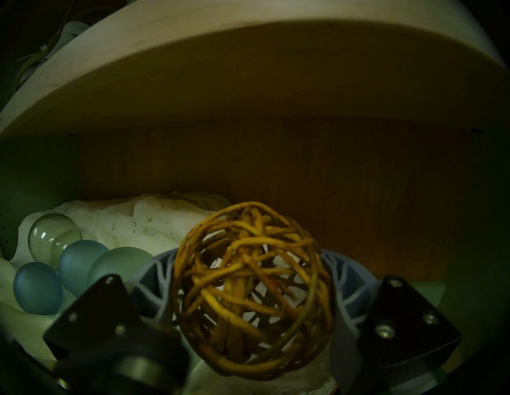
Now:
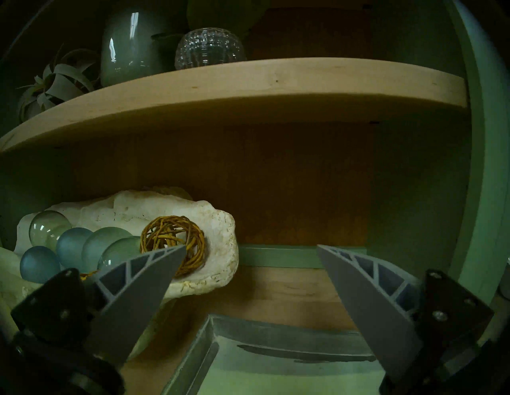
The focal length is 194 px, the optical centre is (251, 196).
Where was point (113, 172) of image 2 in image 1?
[136, 169]
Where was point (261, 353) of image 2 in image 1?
out of view
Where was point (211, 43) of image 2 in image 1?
out of view
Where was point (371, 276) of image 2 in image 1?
on the gripper
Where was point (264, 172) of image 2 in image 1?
[333, 182]
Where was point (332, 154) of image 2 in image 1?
[425, 164]
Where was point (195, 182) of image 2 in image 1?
[239, 189]
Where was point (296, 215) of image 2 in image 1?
[369, 241]
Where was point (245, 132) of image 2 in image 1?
[313, 125]
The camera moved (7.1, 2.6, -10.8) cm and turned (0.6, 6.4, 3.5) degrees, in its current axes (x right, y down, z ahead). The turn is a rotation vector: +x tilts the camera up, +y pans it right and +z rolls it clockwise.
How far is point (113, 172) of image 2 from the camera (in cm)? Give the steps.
Match in image 1: (136, 169)
Lens distortion: too large to triangulate
Estimated depth ≈ 49.2 cm
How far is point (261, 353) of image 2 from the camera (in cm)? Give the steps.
Match in image 1: out of view, so can't triangulate
Estimated depth ≈ 25.3 cm
